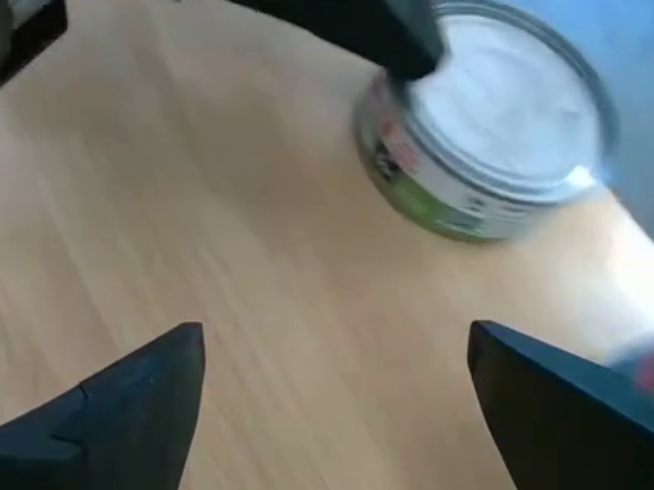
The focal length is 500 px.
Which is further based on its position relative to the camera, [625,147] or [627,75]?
[627,75]

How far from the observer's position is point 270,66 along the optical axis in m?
0.380

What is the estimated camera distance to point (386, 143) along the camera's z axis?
0.179 meters

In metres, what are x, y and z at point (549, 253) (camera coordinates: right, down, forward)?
(0.083, 0.003, 0.191)

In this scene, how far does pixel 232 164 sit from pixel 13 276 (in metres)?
0.150

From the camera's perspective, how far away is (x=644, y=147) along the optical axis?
6.278 feet

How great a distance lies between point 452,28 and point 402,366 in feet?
0.481

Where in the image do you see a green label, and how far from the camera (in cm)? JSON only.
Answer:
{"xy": [495, 126], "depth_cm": 16.8}

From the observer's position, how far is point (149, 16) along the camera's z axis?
0.367 meters

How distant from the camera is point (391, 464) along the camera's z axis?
287 mm

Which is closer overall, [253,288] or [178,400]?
[178,400]

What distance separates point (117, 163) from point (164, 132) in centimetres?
3.9

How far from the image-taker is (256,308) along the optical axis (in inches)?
11.81

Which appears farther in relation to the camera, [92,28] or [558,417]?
[92,28]

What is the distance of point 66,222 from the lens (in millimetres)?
286

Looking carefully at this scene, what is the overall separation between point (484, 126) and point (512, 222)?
3.5 cm

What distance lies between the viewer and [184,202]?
12.36 inches

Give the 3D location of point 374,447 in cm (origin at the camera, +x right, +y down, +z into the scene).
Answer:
(2.7, 11.8, 28.7)
